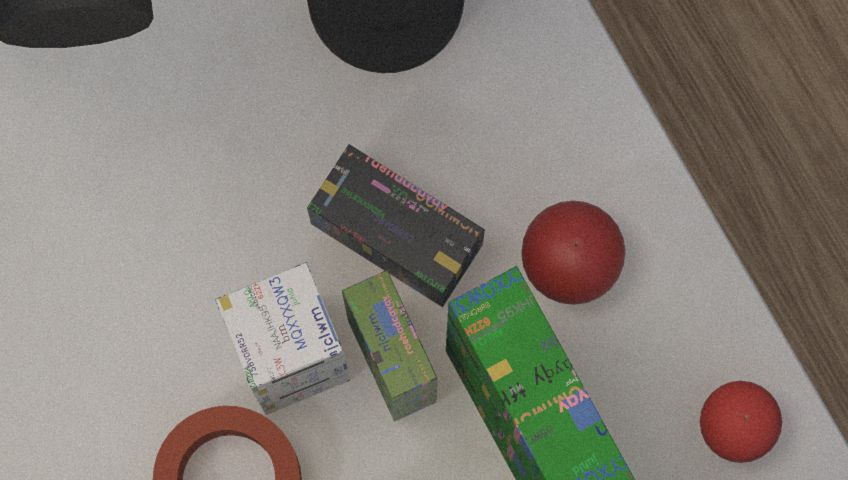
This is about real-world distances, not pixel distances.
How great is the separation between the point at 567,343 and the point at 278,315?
0.294 meters

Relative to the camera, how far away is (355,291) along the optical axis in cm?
203.2

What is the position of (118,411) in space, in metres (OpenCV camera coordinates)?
(-0.243, 0.137, 2.193)

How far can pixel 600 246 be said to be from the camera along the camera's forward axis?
2.141m

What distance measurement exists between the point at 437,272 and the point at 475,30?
0.746ft

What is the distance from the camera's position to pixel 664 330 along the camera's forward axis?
2.203 meters

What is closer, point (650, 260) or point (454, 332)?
point (454, 332)

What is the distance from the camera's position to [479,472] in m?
2.185

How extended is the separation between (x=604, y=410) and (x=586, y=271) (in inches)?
4.91

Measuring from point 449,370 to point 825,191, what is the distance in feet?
2.863

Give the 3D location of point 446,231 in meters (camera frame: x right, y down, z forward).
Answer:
(0.017, -0.007, 2.137)

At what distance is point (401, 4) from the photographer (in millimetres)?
2060

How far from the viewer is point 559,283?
2145 millimetres

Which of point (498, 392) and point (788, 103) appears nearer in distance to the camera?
point (498, 392)

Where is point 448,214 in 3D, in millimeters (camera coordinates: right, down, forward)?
(19, -20, 2139)

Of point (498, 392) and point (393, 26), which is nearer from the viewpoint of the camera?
point (498, 392)

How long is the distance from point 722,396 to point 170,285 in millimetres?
449

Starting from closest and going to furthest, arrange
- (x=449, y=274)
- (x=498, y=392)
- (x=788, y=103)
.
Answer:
(x=498, y=392)
(x=449, y=274)
(x=788, y=103)

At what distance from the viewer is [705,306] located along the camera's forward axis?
220.6 centimetres

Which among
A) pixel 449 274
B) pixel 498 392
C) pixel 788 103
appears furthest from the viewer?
pixel 788 103

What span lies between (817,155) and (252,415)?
1.012 metres

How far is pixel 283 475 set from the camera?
2.137m

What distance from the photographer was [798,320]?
2.930 meters
